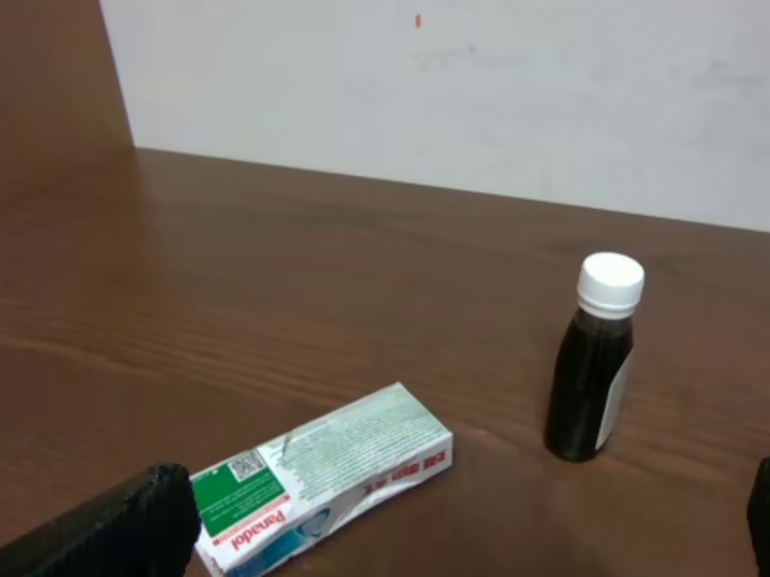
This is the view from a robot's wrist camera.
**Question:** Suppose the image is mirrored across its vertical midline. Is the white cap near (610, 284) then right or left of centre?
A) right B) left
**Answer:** B

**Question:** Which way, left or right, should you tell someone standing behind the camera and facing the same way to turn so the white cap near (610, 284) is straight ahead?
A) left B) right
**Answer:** B

